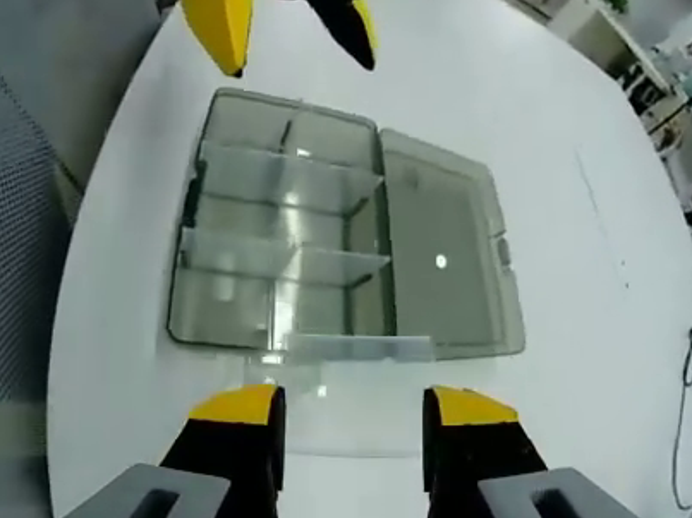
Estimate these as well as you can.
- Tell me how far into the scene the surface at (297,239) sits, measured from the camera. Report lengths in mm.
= 240
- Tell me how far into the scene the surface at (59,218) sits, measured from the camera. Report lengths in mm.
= 206
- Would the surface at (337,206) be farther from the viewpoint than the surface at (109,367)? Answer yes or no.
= Yes.
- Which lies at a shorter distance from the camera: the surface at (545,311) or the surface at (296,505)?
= surface at (296,505)
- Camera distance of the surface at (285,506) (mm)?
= 175
